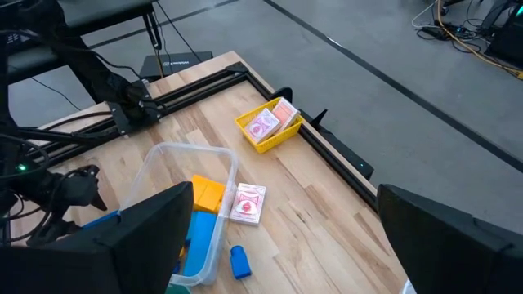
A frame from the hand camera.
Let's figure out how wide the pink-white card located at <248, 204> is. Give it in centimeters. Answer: 6.4
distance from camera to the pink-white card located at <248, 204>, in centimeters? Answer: 60.5
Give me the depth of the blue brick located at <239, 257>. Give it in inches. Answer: 20.6
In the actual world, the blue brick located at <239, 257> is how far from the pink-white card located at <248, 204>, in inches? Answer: 4.8
